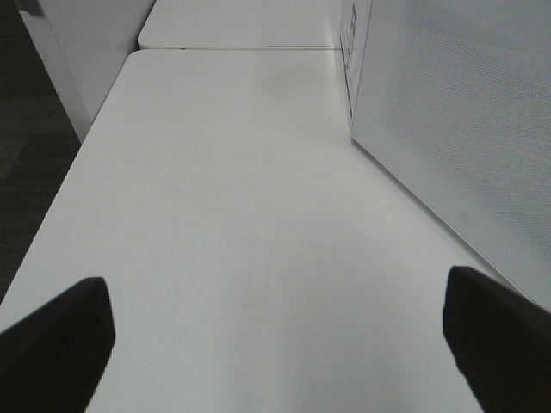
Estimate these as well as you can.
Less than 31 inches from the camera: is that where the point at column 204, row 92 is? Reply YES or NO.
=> YES
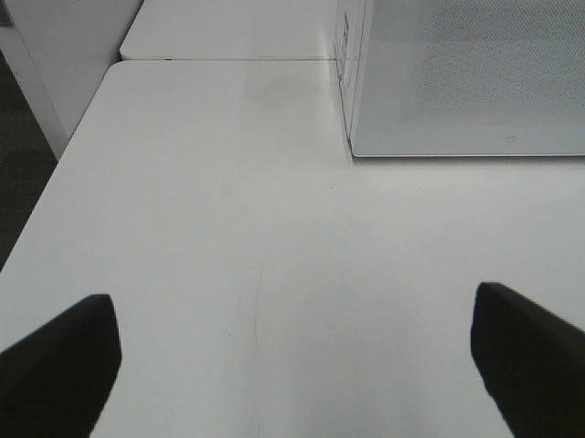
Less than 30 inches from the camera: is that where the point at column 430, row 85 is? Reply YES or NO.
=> YES
